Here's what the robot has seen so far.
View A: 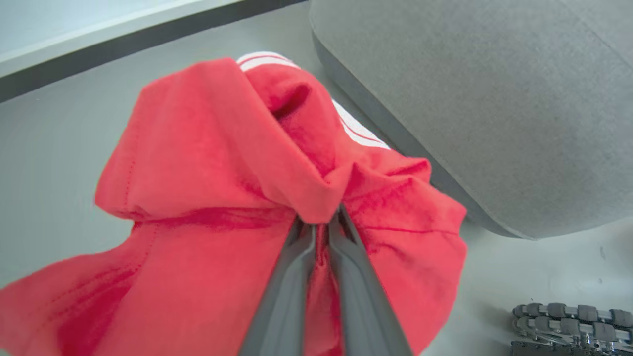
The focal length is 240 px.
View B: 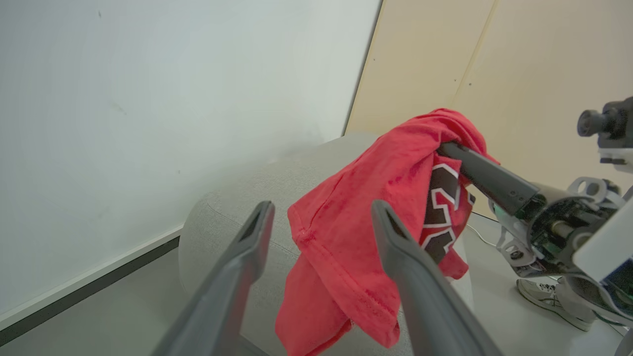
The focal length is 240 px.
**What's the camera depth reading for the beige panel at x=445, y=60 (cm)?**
Maybe 135.4 cm.

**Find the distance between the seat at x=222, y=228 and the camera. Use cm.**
42.7 cm or so.

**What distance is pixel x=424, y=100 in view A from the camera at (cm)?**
That's 34.6 cm.

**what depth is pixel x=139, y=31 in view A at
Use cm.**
Somewhere near 42.5 cm.

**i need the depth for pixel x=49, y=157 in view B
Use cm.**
39.0 cm or so.

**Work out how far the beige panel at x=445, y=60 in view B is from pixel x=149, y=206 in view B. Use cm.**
approx 159.0 cm

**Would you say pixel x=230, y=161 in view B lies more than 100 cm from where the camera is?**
no

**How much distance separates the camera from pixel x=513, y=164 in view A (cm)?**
30.6 cm, roughly.

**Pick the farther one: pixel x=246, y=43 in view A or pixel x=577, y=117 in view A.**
I think pixel x=246, y=43 in view A.

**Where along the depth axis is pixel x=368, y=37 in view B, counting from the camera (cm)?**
153.0 cm from the camera.

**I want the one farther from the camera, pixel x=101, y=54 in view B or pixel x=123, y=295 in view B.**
Pixel x=123, y=295 in view B, I'd say.

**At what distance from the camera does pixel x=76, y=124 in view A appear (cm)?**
Around 38.2 cm.

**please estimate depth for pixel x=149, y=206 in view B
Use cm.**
60.6 cm or so.

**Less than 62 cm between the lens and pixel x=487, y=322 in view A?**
yes

